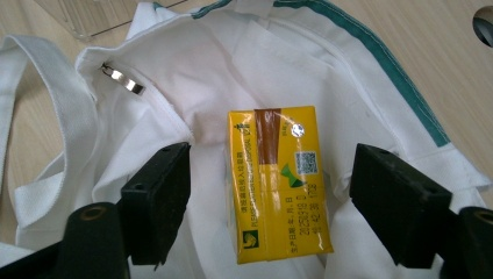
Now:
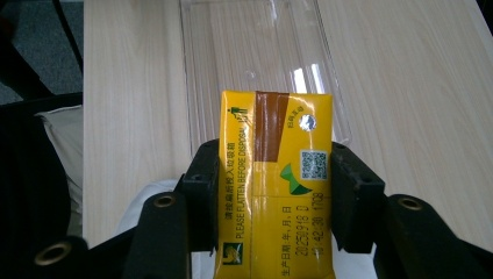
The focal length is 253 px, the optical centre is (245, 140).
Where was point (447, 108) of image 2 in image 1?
out of view
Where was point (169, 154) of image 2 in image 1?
[26, 32]
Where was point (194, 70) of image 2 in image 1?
out of view
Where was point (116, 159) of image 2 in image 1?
out of view
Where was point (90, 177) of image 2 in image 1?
out of view
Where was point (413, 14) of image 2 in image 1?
out of view
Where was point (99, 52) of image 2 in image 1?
out of view
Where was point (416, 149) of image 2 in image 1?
out of view
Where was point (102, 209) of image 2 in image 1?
out of view
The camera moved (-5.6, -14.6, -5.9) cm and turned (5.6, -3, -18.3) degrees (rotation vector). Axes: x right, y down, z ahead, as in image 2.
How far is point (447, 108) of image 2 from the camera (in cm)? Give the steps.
In image 1: out of view, so can't triangulate
Depth ≈ 34.3 cm
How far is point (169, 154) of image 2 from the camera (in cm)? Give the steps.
In image 1: (26, 32)
Lens distortion: small
With the camera's turn undone = (26, 32) rotated by (-5.6, 3, 18.3) degrees = (94, 8)
Parallax in y = 8 - 154 = -146 px
Pixels from centre = 8 - 140 = -132 px
Depth = (focal length · move down - pixels from centre · move ahead) / parallax = (253 · (-14.6) - (-132) · (-5.9)) / (-146) = (-3693.8 - 778.8) / (-146) = -4472.6 / (-146) = 30.6 cm
